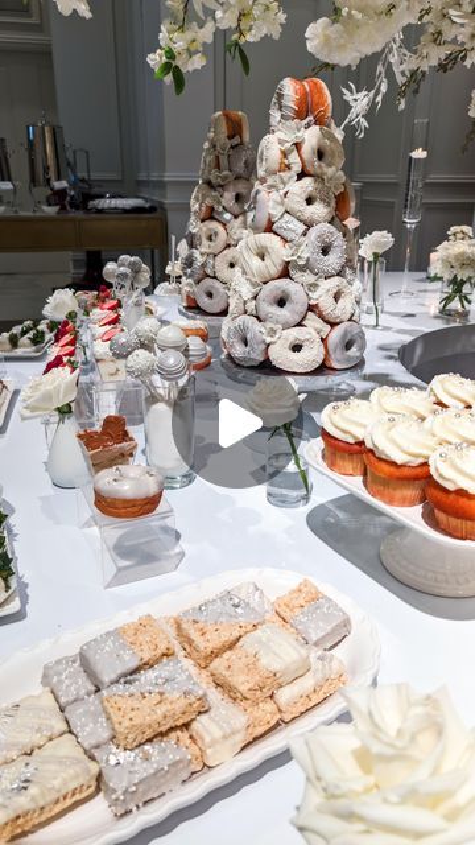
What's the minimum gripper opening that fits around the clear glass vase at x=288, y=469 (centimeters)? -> 4.3
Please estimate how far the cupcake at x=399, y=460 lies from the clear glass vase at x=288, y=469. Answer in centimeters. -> 21.7
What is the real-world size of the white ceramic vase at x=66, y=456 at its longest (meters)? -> 0.075
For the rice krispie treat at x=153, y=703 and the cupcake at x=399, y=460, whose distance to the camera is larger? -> cupcake
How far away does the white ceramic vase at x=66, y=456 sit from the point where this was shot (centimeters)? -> 100.9
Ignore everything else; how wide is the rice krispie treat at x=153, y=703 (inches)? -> 1.8
